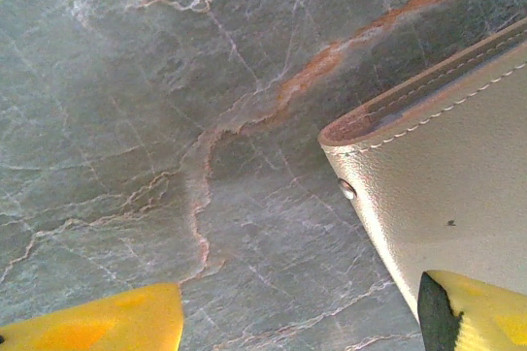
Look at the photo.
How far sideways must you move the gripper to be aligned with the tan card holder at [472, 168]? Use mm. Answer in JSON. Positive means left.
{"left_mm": -43}

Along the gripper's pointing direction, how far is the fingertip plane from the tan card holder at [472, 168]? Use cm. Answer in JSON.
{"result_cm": 1.5}

